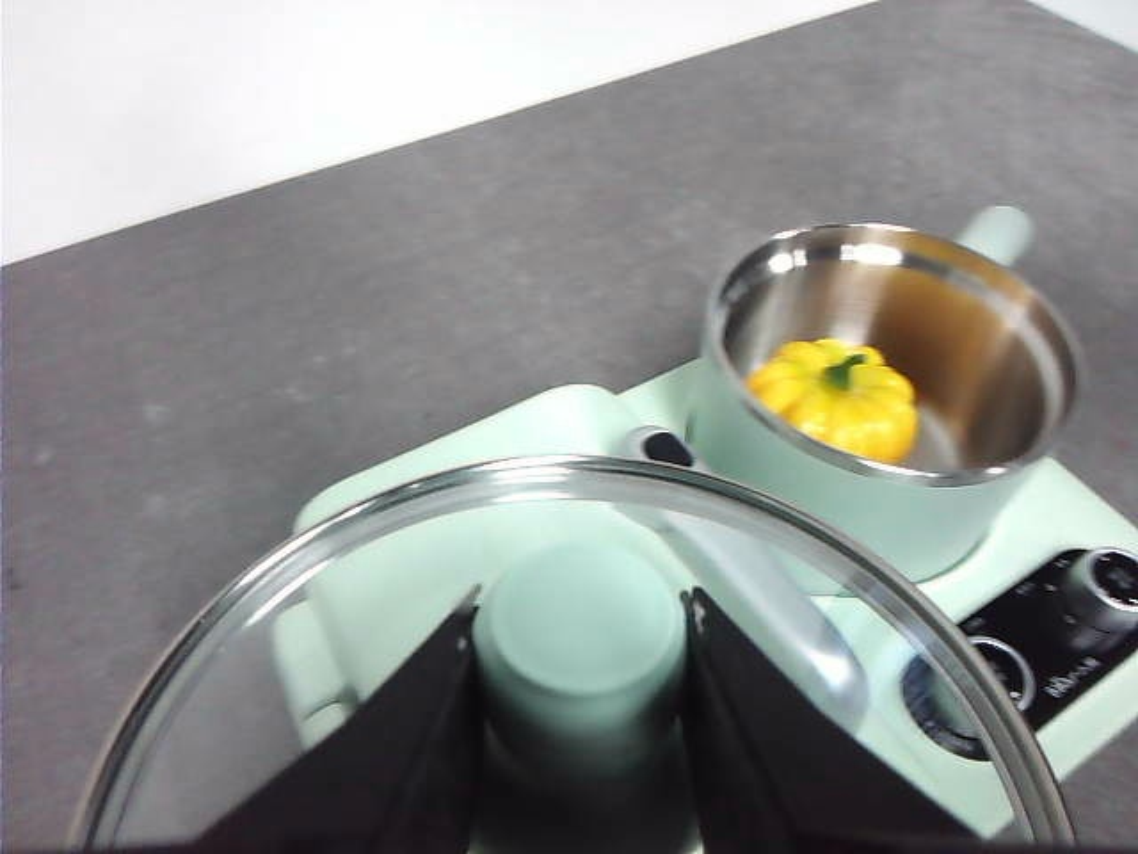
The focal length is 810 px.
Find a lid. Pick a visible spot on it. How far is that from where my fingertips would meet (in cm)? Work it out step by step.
Where the fingertips would meet: pixel (588, 622), depth ≈ 12.3 cm
Lid: pixel (649, 632), depth ≈ 10.7 cm
Forward = object depth - fingertip depth = 10.7 - 12.3 = -1.6 cm
Right of the fingertips ≈ 0.8 cm
Down from the fingertips ≈ -0.2 cm
Total distance = sqrt(forward^2 + right^2 + down^2) = sqrt((-1.6)^2 + 0.8^2 + (-0.2)^2) = 1.8 cm
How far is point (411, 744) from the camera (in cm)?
8.1
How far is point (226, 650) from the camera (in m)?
0.155
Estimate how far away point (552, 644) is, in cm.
10.5
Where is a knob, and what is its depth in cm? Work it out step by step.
Position in the image: (1099, 582)
Opposite edges: (1099, 548), (1099, 630)
Apparent size = 630 - 548 = 82 px
Actual size ≈ 3.6 cm
Distance = focal length * actual size / apparent size = 810 * 3.6 / 82 = 35.6 cm
